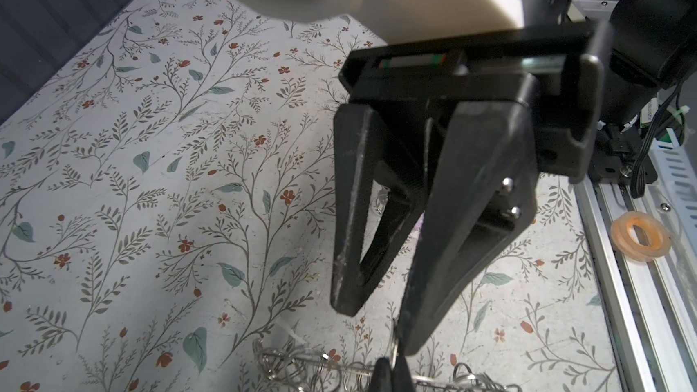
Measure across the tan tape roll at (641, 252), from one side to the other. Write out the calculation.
Real size ≈ 4.8 cm
Edges: (629, 257), (652, 217)
Size in the image = √((652 - 629)² + (257 - 217)²) = 46 px
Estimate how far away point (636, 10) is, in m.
0.249
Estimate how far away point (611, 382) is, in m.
0.223
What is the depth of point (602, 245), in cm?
28.0
